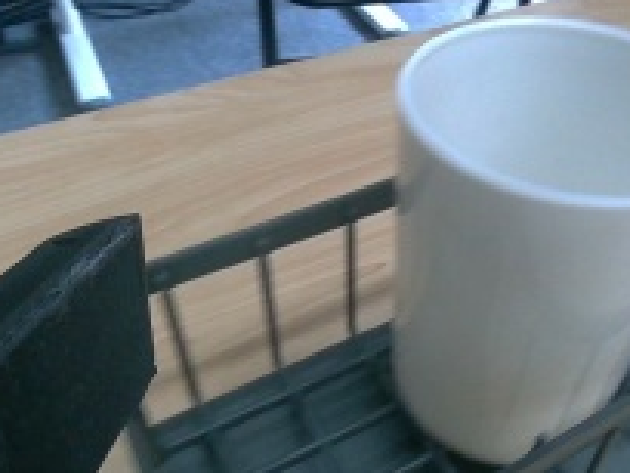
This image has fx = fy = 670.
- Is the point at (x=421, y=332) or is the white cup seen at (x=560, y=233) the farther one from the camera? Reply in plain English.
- Of the point at (x=421, y=332) and the white cup seen at (x=560, y=233), the more distant from the viewpoint is the point at (x=421, y=332).
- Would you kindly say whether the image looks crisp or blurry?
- The image looks rather blurry, with soft edges and little fine detail.
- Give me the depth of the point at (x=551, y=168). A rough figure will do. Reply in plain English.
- Judging by eye, the point at (x=551, y=168) is 18cm from the camera.
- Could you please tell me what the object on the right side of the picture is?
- It is a plain white cup.
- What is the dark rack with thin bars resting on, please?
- The dark rack is resting on a light wooden table.
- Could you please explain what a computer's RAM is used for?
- RAM temporarily holds the data and programs that a computer is currently using so they can be accessed quickly.
